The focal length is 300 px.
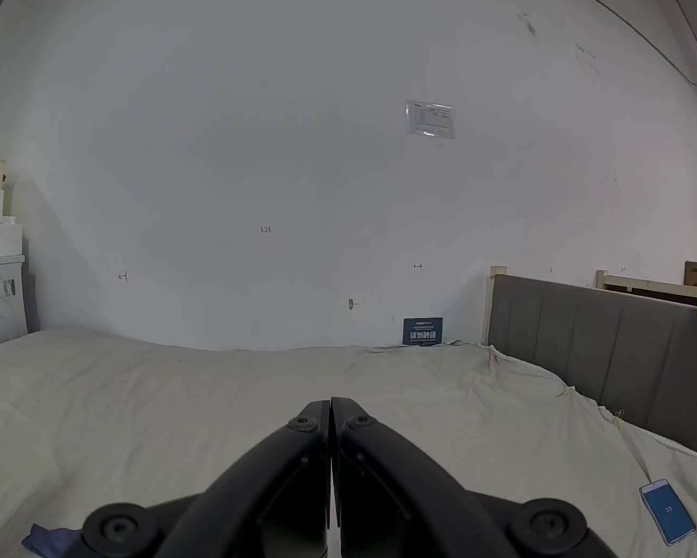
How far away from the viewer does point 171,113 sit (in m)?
1.002

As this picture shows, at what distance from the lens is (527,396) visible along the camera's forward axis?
26.78 inches

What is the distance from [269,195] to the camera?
1.107 metres

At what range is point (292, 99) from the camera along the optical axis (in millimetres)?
1075

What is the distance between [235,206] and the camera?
1091mm

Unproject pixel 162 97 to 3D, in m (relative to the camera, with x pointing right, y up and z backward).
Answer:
(-0.791, 0.775, -0.984)

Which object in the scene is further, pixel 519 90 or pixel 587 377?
pixel 519 90

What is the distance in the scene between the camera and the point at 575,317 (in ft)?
2.275

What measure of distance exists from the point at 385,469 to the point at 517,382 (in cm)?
88.1

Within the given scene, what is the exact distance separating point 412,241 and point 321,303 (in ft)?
1.437

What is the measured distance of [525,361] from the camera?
886mm

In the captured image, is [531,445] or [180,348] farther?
[180,348]

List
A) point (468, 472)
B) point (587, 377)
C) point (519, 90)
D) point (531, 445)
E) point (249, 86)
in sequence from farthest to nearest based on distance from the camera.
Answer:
point (519, 90), point (249, 86), point (587, 377), point (531, 445), point (468, 472)

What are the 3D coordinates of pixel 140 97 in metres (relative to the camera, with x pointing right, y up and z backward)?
(-0.911, 0.795, -0.965)

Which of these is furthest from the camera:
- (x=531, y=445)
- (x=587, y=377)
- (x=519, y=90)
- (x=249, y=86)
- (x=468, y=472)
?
(x=519, y=90)

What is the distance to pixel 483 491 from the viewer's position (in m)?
0.397

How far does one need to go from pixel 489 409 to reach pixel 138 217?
54.67 inches

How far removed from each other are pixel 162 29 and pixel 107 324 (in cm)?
141.2

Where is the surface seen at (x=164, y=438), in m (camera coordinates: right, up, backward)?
(-0.369, -0.327, -0.488)

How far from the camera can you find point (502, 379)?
0.800m

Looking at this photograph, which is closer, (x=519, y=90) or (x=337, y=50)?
(x=337, y=50)

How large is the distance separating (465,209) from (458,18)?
1044mm

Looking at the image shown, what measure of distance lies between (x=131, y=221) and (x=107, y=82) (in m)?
0.740
